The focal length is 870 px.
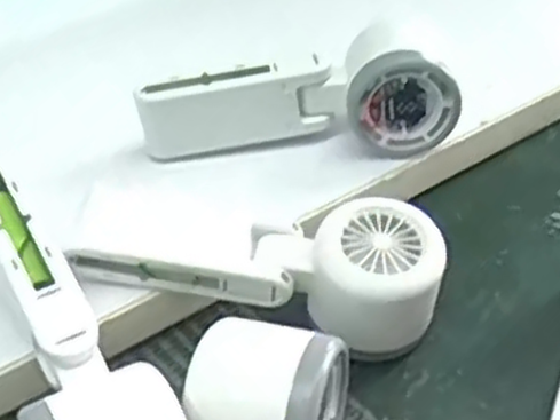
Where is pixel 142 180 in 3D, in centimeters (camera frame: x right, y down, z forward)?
(-7.5, -1.6, 48.1)

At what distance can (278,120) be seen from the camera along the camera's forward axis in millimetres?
466

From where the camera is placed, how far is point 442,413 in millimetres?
375

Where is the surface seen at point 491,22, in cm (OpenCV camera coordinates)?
(32.8, -29.0, 135.7)

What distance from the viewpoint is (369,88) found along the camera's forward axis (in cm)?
44.7

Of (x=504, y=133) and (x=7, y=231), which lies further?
(x=504, y=133)

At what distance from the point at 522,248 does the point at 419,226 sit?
0.310ft

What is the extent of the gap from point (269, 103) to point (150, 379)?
180 mm

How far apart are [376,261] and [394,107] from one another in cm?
11.3

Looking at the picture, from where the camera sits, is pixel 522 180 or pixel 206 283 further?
pixel 522 180

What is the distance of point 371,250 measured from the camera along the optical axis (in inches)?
14.80

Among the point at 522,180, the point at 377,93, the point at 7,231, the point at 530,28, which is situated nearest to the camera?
the point at 7,231

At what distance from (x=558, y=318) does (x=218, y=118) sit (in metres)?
0.201

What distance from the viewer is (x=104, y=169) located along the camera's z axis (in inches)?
18.75

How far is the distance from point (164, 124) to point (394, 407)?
0.194m

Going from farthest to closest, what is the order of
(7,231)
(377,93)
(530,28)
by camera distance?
1. (530,28)
2. (377,93)
3. (7,231)

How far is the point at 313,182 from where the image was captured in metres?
0.483

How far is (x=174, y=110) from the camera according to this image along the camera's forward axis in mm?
461

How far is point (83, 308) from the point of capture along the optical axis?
344mm

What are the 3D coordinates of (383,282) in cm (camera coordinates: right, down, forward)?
(4.4, 3.1, 36.7)

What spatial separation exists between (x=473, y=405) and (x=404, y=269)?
0.069m

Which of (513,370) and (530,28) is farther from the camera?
(530,28)

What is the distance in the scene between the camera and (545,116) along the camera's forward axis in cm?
52.6
